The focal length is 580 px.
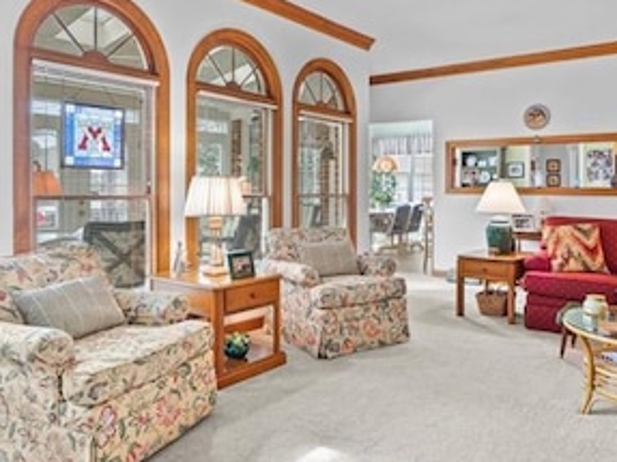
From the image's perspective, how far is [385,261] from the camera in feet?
15.2

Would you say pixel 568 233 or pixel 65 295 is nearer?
pixel 65 295

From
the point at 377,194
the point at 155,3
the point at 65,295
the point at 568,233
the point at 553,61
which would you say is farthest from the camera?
the point at 377,194

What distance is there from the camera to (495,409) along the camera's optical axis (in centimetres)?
316

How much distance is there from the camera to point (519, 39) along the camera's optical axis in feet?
20.0

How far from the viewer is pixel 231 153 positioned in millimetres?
4907

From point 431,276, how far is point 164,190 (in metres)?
4.50

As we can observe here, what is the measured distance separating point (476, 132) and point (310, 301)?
407 centimetres

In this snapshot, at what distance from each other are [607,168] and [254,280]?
4564mm

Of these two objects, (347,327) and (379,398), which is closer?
(379,398)

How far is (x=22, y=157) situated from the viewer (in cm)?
337

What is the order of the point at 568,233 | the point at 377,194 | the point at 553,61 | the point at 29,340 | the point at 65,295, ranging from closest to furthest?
the point at 29,340 → the point at 65,295 → the point at 568,233 → the point at 553,61 → the point at 377,194

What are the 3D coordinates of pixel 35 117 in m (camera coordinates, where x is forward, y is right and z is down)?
(3.50, -1.61, -0.69)

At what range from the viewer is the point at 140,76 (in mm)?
4001

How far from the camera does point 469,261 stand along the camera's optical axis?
5.29 meters

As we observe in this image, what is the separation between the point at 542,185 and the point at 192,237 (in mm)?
4367

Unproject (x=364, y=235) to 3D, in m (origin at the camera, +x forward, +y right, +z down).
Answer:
(6.38, 0.64, 0.02)

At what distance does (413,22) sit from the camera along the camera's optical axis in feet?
18.2

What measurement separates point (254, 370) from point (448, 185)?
4.52 metres

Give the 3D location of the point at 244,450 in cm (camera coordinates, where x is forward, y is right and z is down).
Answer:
(273, -28, 98)

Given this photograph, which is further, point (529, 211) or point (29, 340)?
point (529, 211)

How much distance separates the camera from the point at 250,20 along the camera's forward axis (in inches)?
189

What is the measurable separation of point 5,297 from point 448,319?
3.67 metres
